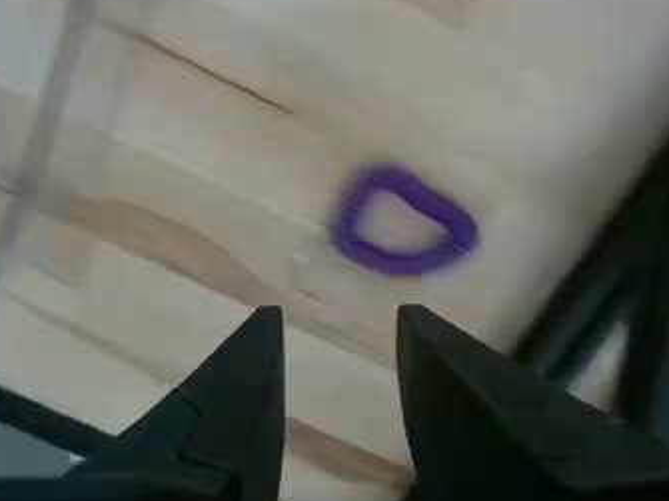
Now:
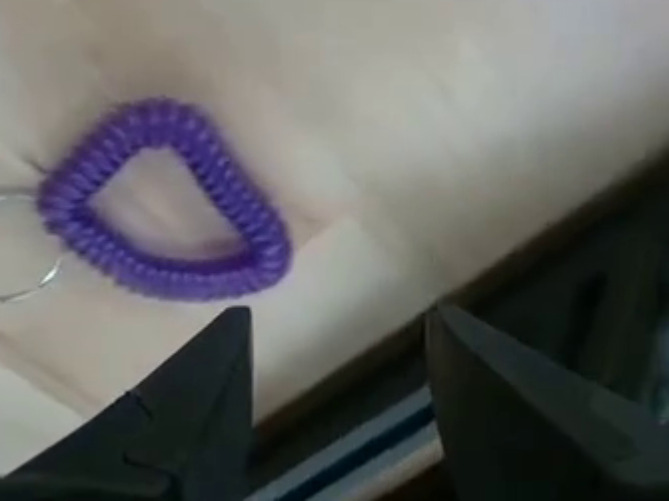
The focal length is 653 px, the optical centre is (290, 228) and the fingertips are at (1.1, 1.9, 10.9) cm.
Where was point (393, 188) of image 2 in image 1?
[528, 171]
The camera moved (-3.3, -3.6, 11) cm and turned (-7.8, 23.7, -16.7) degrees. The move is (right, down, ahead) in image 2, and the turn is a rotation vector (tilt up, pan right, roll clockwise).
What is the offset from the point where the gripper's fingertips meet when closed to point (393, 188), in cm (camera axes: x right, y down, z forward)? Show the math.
Same point in image 1: (528, 171)
Lens distortion: small
Corrected for the turn = (528, 171) rotated by (7.8, -23.7, 16.7) degrees = (271, 116)
Shift in x = 271 - 393 = -122 px
Pixels from centre = 271 - 290 = -19 px
Depth = (focal length * move right - pixels from centre * move ahead) / shift = (653 * (-3.3) - (-19) * 11) / (-122) = (-2154.9 - (-209)) / (-122) = -1945.9 / (-122) = 16.0 cm
Right of the camera = (x - centre x) * depth / focal length = (393 - 290) * 16.0 / 653 = 2.5 cm
Down from the camera = (y - centre y) * depth / focal length = (188 - 228) * 16.0 / 653 = -1.0 cm
From the fingertips = (right, down, depth) - fingertips = (2.5, -1.0, 16.0) - (1.1, 1.9, 10.9) = (1.4, -2.9, 5.1) cm
Between the fingers? no
